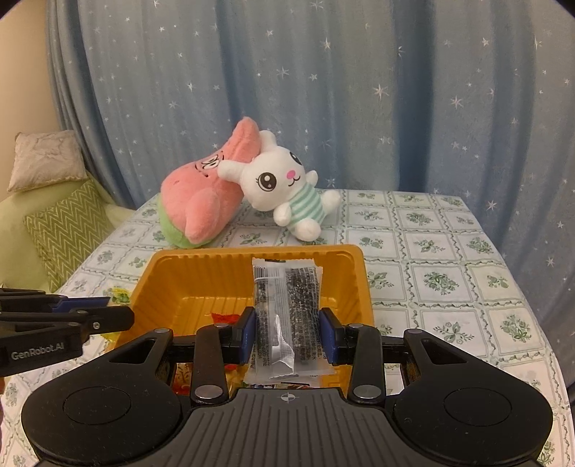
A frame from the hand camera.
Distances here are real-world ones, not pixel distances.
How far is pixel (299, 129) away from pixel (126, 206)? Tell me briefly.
The distance is about 104.4 centimeters.

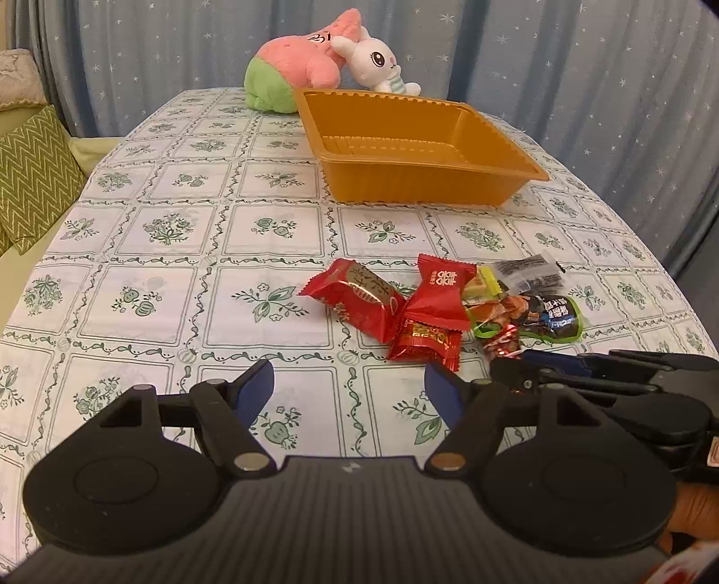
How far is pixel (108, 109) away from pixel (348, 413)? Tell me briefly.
The distance is about 131.0 centimeters.

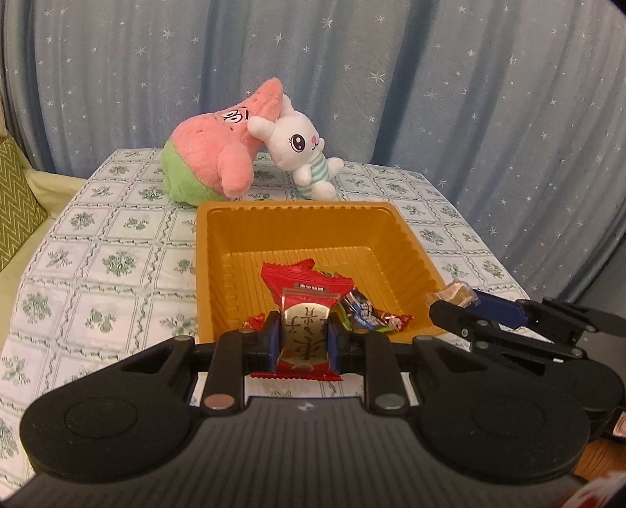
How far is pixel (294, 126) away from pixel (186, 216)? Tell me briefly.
The distance is about 22.3 centimeters.

